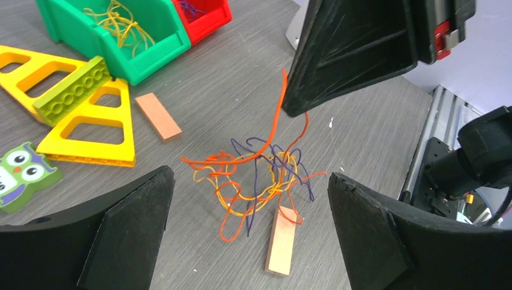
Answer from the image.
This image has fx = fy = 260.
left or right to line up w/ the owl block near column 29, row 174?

The owl block near column 29, row 174 lies to the gripper's left.

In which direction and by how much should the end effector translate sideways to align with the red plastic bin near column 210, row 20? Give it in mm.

For the fingers to line up with the red plastic bin near column 210, row 20, the hand should shift 73 millimetres to the left.

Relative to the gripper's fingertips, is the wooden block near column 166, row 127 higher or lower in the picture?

In the picture, the wooden block near column 166, row 127 appears higher than the gripper's fingertips.

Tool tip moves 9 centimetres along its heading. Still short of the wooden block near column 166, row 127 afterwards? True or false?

True

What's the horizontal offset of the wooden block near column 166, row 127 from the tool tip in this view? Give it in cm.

In the left-right direction, the wooden block near column 166, row 127 is displaced from the claw by 11.2 centimetres to the left.

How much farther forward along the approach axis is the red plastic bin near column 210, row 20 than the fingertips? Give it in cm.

In the pointing direction, the distance still to close between the jaws and the red plastic bin near column 210, row 20 is 36.2 centimetres.

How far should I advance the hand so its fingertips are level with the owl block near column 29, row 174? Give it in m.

The forward distance from the fingertips along the gripper's axis to the owl block near column 29, row 174 is 0.060 metres.

